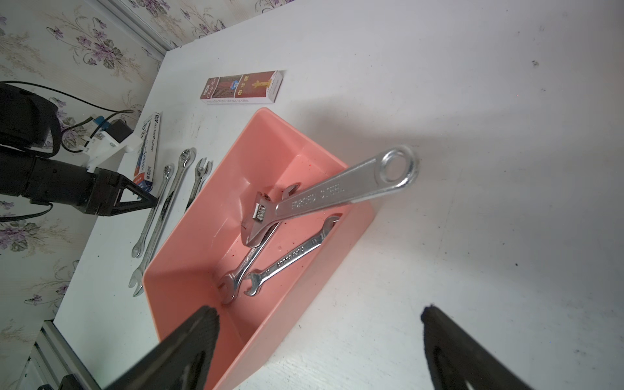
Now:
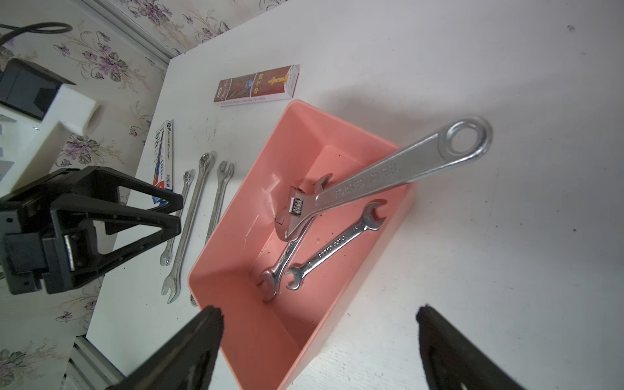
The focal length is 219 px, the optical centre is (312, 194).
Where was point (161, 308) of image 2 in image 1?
[126, 301]
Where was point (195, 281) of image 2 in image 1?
[150, 278]
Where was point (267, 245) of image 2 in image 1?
[232, 248]
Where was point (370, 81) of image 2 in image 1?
[346, 94]
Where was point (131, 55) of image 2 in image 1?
[127, 44]
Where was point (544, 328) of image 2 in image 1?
hidden
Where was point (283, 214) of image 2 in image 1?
[248, 219]
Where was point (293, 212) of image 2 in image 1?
[257, 218]
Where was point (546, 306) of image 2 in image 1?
[482, 338]
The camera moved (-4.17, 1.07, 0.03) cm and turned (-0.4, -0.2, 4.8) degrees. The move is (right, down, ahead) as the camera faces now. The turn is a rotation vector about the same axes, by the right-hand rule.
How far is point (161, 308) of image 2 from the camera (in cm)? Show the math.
Match in image 1: (126, 301)
Lens distortion: small, but non-square pixels can throw off triangulation
Depth by eye ≈ 39.0 cm
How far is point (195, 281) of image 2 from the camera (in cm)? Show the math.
Match in image 1: (150, 278)
Lens distortion: small
Corrected for the turn = (150, 278) rotated by (0.4, 0.2, -4.8) degrees = (159, 289)
Parallax in x = 159 - 195 = -36 px
Pixels from centre = 159 - 312 = -153 px
Depth = (focal length × move right - pixels from centre × move ahead) / parallax = (219 × (-4.17) - (-153) × 0.03) / (-36) = (-913.23 - (-4.59)) / (-36) = -908.64 / (-36) = 25.2 cm
